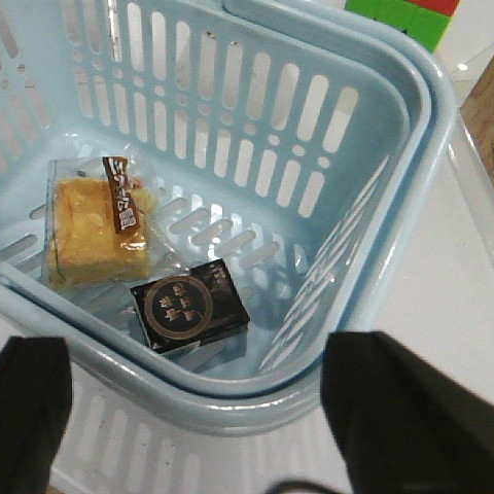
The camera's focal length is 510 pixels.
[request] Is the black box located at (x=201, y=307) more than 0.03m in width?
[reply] yes
